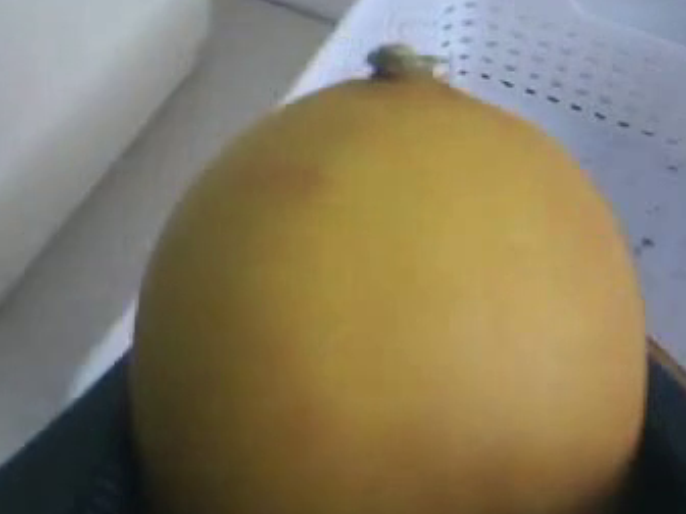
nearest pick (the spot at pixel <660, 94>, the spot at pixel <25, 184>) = the spot at pixel <25, 184>
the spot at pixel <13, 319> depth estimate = 30.6 centimeters
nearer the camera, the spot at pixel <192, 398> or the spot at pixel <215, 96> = the spot at pixel <192, 398>
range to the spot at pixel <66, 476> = 8.8 centimeters
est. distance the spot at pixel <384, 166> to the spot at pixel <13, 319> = 24.5 centimeters
